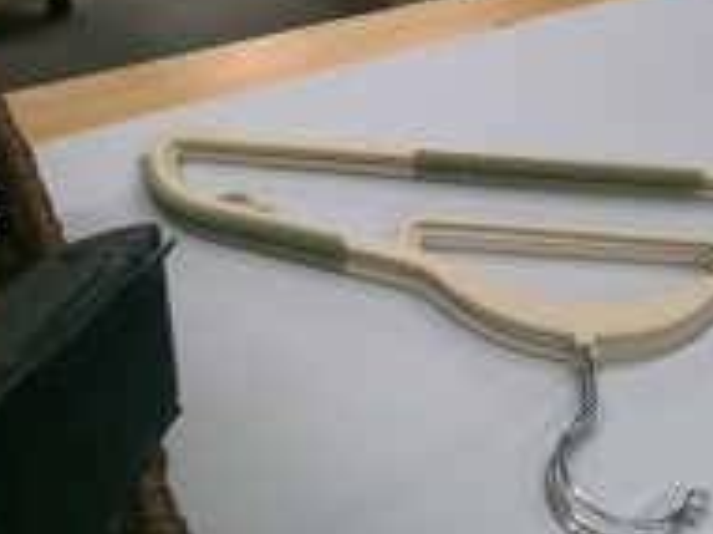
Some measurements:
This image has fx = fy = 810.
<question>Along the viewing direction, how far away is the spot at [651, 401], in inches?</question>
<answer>12.3in.</answer>
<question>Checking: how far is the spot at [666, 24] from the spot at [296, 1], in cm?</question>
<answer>151.2cm.</answer>
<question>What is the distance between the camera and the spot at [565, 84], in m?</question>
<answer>0.496m.</answer>
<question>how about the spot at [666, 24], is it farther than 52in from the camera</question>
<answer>No.</answer>
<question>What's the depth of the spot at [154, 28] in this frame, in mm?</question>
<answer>1838mm.</answer>
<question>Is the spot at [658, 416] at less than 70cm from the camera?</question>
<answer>Yes.</answer>
